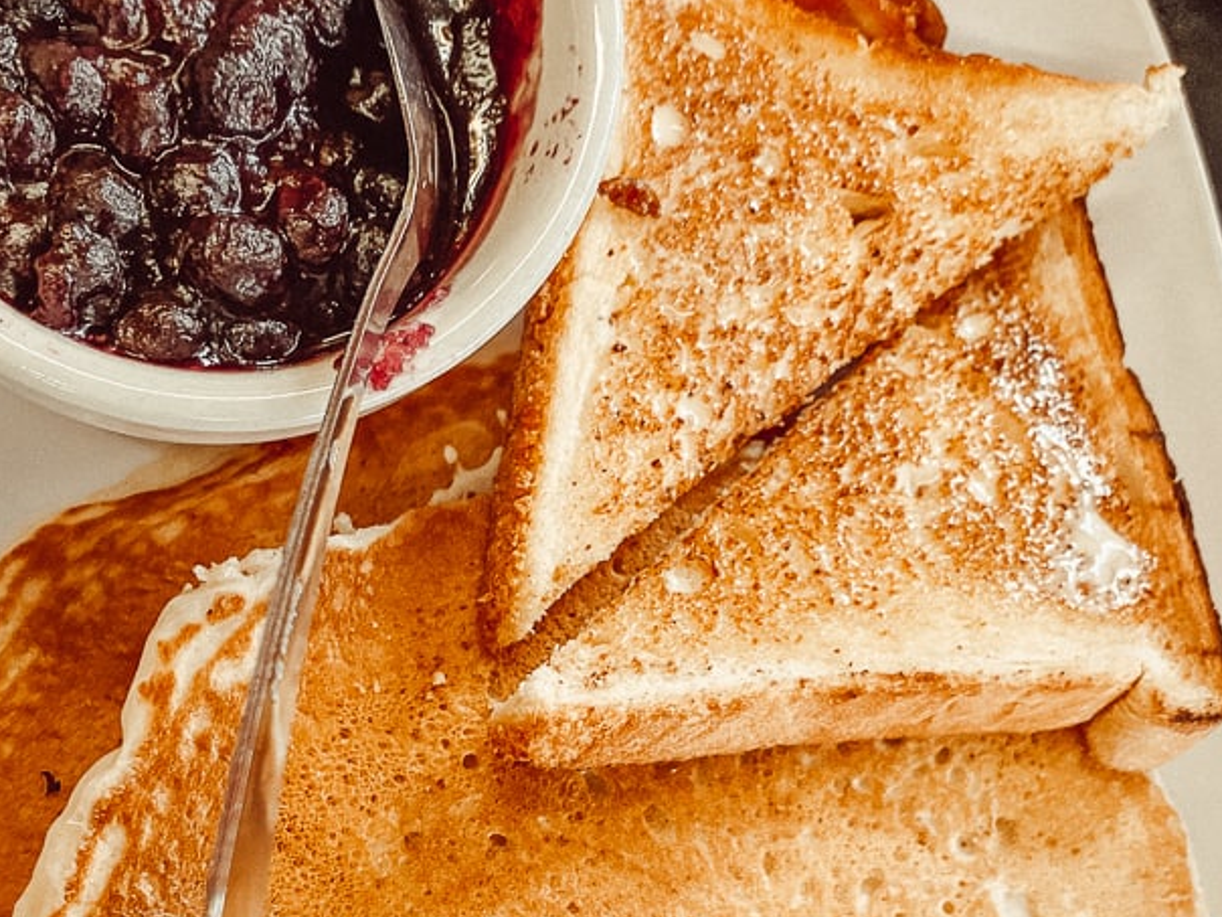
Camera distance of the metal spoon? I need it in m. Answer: Roughly 0.323 m
